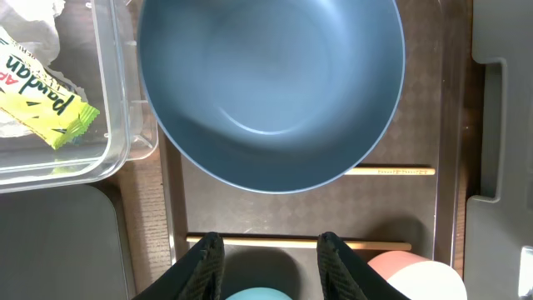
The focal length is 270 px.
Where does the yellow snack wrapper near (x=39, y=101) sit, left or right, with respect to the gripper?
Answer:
left
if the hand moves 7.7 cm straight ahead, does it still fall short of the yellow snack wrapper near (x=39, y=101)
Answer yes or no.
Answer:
yes
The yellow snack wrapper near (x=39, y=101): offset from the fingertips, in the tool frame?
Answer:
left 15.1 cm, up 2.4 cm and forward 10.2 cm
